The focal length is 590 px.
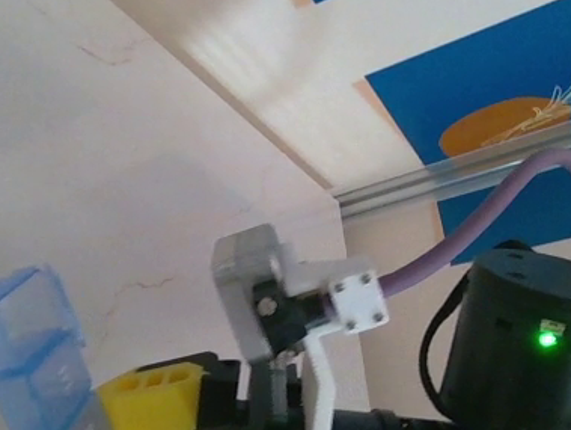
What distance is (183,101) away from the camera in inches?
20.80

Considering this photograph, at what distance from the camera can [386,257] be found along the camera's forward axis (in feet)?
2.839

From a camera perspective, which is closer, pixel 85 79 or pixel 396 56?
pixel 85 79

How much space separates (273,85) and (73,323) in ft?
1.427

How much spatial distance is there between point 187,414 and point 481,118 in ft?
2.009

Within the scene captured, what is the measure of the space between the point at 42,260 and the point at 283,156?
0.423 m

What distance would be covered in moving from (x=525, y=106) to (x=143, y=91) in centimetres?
48.2

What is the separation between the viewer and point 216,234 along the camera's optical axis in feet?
1.700

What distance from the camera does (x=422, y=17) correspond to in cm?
57.3

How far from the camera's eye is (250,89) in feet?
2.098

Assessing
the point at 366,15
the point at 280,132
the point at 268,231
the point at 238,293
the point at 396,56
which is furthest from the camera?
the point at 280,132

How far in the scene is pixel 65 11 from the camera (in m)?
0.412

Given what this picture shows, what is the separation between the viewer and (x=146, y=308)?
1.314ft

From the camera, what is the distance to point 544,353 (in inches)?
7.69

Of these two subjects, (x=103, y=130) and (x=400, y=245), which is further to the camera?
(x=400, y=245)

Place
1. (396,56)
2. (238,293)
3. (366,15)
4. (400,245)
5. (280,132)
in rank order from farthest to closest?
(400,245) > (280,132) > (396,56) > (366,15) > (238,293)

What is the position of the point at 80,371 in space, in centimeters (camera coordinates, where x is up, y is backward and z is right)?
(-6.4, -23.4, -8.4)

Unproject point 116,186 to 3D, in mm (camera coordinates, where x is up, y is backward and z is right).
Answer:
(20, -408, -118)

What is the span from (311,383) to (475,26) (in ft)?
1.610

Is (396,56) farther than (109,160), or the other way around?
(396,56)

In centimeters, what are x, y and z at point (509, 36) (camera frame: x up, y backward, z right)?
(17.7, -61.5, 22.4)

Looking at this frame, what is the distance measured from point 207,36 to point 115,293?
0.284 m

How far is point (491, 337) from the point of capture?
0.669 feet
